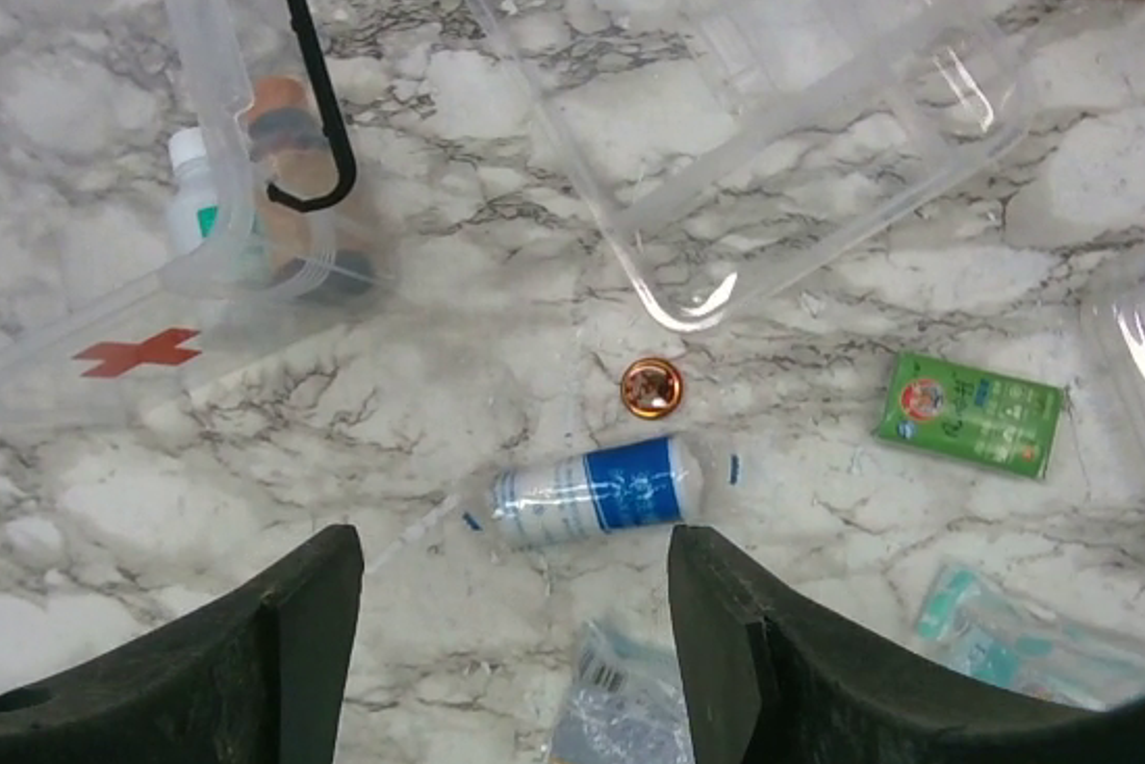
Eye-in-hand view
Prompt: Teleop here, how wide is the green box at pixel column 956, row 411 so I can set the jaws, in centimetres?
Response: Best guess: 3.3 centimetres.

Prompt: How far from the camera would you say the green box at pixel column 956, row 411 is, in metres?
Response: I'd estimate 0.292 metres.

